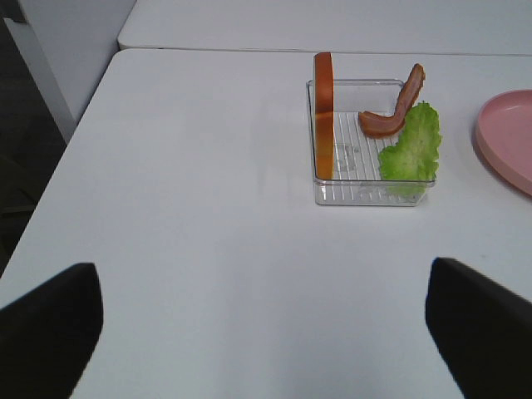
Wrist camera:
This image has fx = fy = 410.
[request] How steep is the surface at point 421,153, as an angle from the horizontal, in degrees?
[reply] 86
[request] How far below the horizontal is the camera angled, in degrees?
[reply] 51
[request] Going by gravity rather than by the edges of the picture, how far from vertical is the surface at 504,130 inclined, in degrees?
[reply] 83
